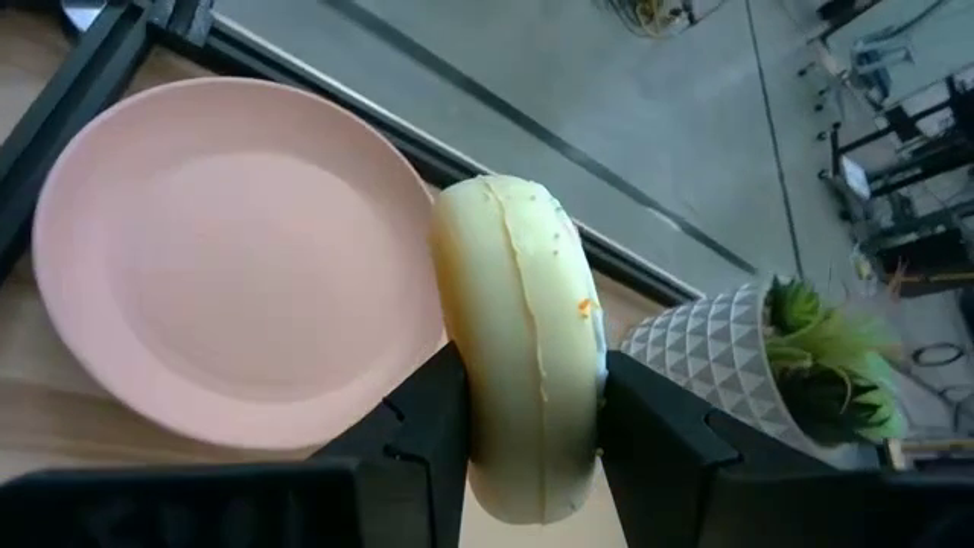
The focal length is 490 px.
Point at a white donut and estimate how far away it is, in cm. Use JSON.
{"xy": [522, 358], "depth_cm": 8.6}
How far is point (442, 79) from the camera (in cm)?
166.0
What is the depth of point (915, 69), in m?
3.503
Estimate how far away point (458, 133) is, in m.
1.631
